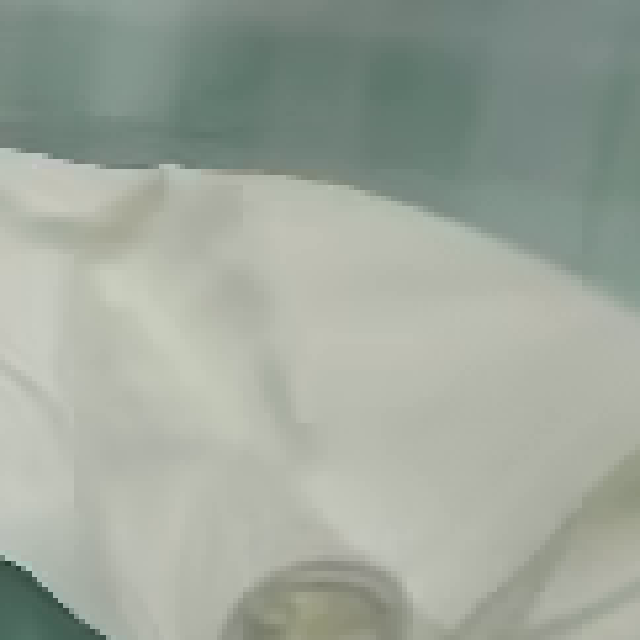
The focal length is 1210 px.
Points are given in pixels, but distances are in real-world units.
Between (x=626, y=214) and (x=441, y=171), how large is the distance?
0.062 metres

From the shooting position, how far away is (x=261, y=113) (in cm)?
44.0

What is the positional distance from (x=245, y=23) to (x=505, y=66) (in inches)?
3.92

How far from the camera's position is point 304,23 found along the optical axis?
1.415 ft

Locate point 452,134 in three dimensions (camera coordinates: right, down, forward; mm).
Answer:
(42, -59, 404)

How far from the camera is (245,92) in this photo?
0.444 metres

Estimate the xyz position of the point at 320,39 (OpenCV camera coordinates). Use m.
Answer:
(0.000, -0.094, 0.428)

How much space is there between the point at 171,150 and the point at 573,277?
6.36 inches

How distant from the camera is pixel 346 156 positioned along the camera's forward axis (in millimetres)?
423

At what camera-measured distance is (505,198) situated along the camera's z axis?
0.395 metres

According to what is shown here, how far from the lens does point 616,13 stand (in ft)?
1.246

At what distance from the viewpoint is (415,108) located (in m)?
0.411

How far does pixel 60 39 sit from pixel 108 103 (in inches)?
1.38

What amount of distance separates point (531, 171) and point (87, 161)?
0.180 m

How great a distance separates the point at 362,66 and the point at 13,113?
0.159 meters

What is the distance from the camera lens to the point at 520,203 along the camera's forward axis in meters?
0.392

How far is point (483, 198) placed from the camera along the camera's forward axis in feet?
1.307

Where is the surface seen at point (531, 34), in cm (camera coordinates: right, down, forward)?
(6.4, -8.6, 39.2)
